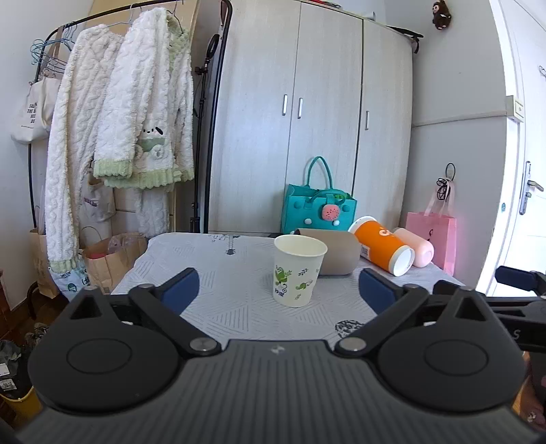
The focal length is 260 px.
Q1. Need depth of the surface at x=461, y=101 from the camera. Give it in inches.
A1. About 33.2 in from the camera.

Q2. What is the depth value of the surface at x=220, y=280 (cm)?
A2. 35.5 cm from the camera.

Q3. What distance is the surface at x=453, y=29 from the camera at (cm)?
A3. About 77.4 cm.

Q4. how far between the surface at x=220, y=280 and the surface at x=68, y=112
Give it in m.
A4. 0.800 m

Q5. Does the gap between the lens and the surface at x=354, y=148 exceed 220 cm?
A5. No

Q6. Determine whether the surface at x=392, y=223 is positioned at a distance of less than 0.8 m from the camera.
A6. No

